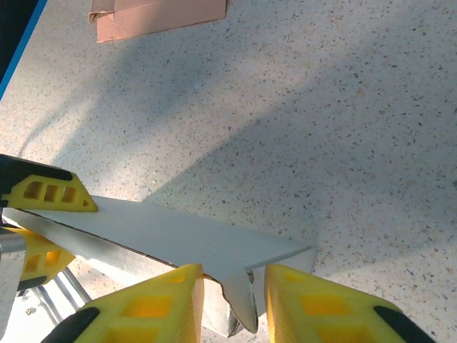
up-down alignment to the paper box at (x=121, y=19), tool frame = up by 9.5 centimetres
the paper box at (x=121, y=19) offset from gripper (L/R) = left by 15.7 centimetres
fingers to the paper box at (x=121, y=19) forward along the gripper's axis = 38.3 centimetres
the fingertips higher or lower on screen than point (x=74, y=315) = higher
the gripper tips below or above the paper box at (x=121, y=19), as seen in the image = below
